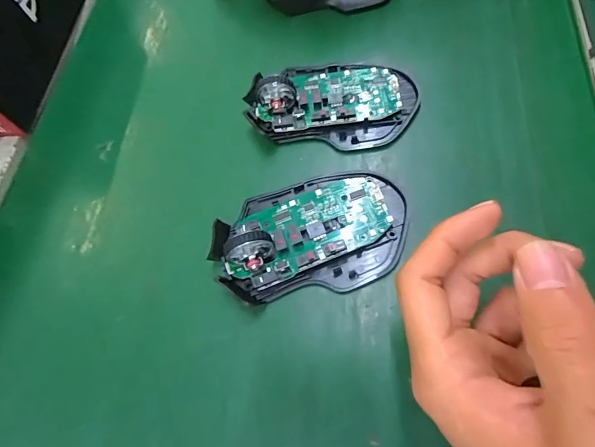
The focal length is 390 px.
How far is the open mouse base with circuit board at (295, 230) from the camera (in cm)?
22.4
